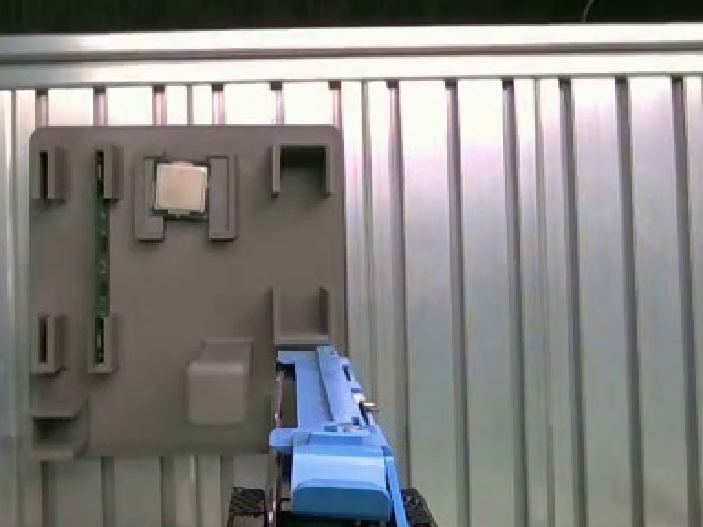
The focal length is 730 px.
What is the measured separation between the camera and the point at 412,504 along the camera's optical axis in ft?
0.475

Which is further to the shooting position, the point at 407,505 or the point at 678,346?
the point at 678,346

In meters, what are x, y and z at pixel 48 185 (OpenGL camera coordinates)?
(-0.193, 0.049, -0.443)

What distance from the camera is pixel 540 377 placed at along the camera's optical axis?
509 mm

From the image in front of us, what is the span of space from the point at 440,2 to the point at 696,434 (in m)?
0.990

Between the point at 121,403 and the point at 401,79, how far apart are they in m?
0.286

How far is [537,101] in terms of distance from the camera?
1.654 ft

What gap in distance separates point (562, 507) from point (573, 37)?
0.321 m

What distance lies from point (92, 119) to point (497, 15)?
3.389ft

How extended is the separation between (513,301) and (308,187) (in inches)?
6.27

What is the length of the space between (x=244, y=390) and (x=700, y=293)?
1.118 feet

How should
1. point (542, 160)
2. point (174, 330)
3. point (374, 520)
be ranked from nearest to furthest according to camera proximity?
point (374, 520) < point (174, 330) < point (542, 160)

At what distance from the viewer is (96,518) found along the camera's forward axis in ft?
1.563

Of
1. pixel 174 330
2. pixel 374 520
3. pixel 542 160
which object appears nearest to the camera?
pixel 374 520

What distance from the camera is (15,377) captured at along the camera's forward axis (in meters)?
0.467

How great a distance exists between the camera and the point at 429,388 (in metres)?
0.500

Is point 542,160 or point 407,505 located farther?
point 542,160

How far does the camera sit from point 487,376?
505 mm

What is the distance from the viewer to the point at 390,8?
1.300m

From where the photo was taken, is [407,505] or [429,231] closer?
[407,505]

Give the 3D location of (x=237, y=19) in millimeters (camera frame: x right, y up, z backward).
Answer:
(-206, 440, -1265)

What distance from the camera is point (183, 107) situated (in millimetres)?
472

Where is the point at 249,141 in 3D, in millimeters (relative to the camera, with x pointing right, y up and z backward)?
(-67, 81, -471)
